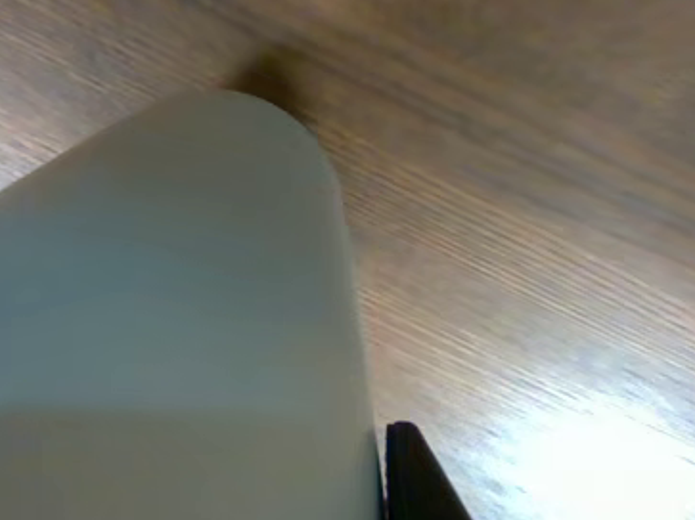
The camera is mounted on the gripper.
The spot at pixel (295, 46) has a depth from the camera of 18.8 centimetres.
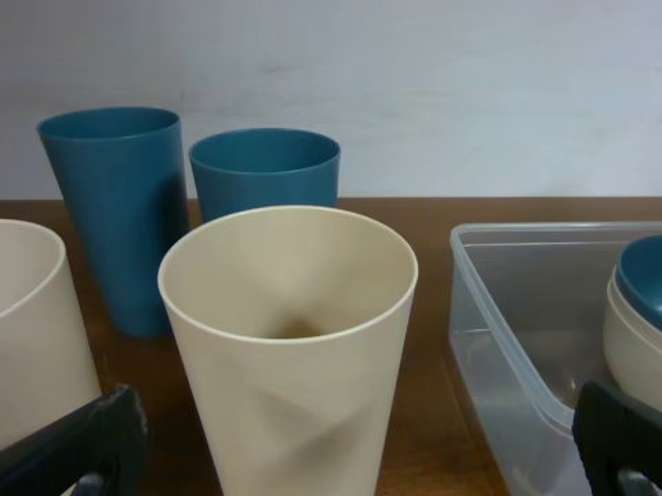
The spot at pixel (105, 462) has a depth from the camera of 8.4 centimetres.
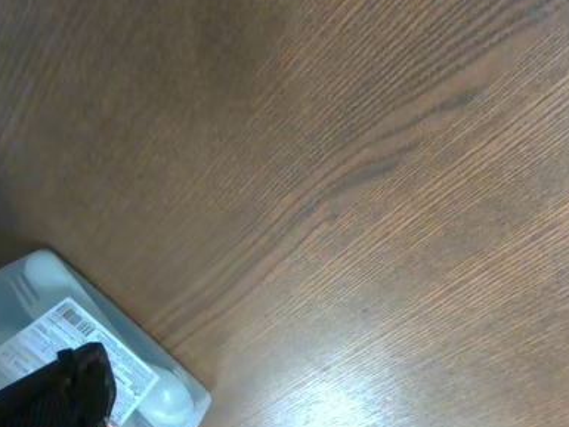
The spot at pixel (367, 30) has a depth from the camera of 21.9 centimetres.
